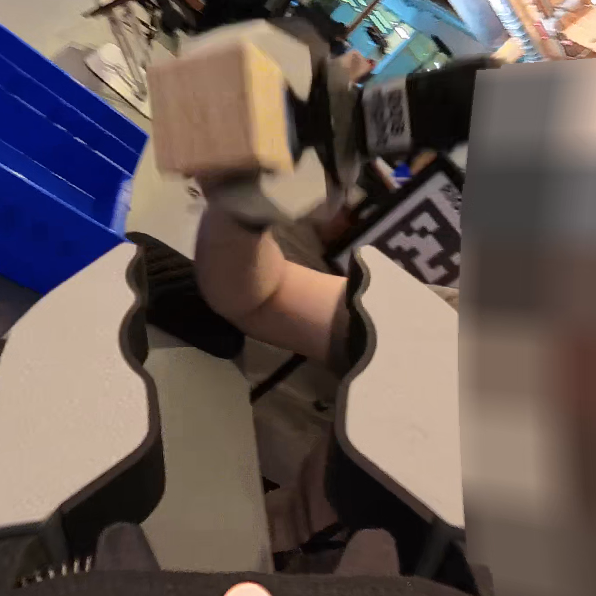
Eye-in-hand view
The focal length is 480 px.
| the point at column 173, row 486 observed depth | 0.388m |
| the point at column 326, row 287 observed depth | 0.547m |
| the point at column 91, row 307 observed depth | 0.096m |
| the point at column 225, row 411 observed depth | 0.495m |
